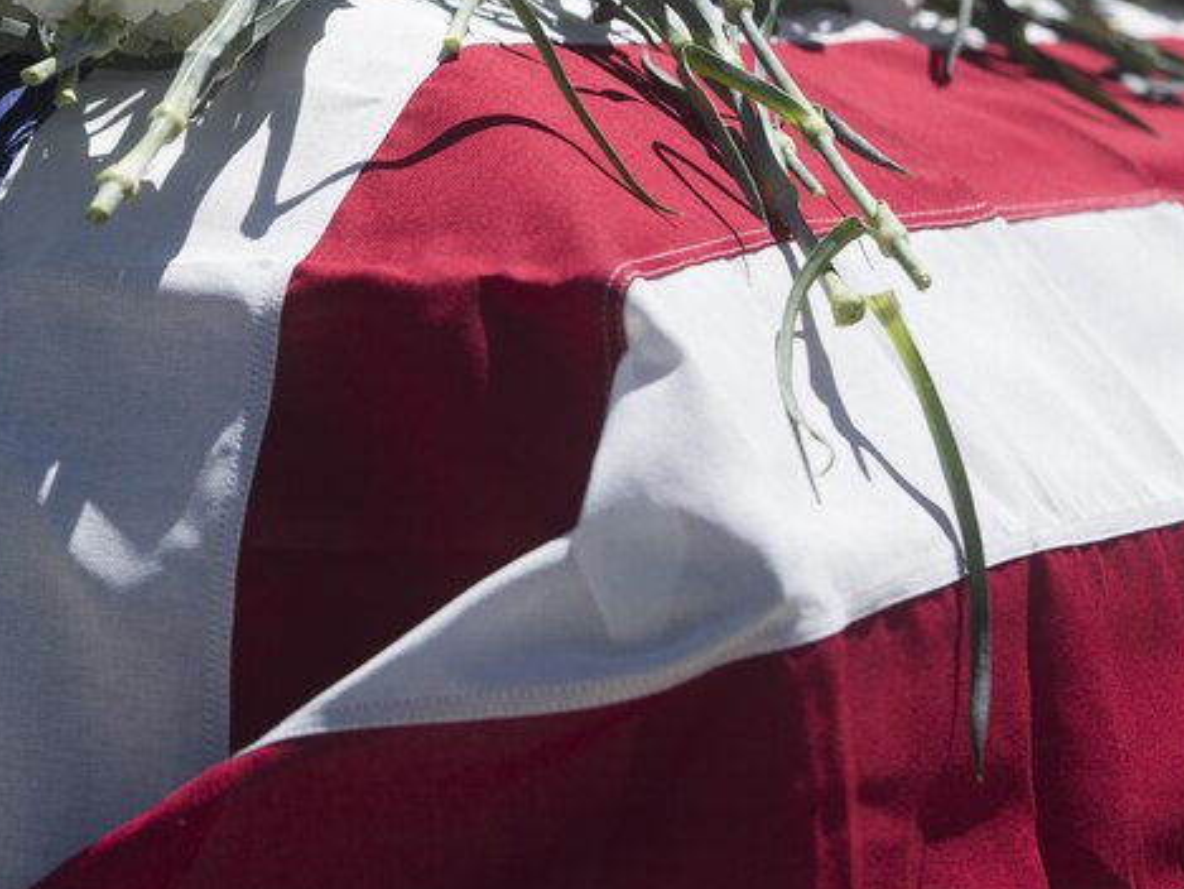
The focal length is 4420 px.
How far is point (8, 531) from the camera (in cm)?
128.6
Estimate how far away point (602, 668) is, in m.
1.23
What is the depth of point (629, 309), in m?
1.27
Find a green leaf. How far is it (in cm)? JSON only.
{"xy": [965, 516], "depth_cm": 125.4}
